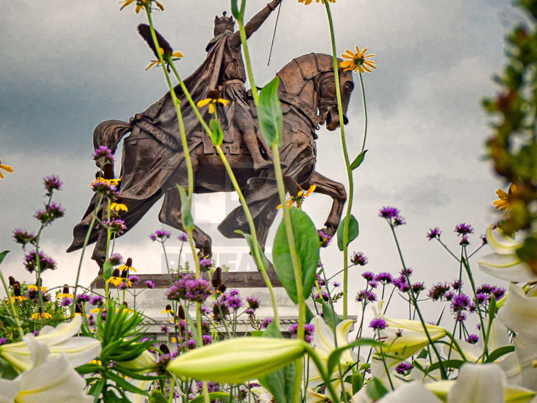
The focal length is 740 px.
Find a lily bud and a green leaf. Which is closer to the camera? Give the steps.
Lily bud: at (237, 359), depth ≈ 63.1 cm
Green leaf: at (302, 251), depth ≈ 86.5 cm
Compare the depths: 63.1 < 86.5
Closer: lily bud
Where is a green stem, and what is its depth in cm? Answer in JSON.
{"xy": [344, 151], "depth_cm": 120.1}
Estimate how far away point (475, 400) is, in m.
0.610
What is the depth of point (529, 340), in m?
0.788
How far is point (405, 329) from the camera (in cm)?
100.5
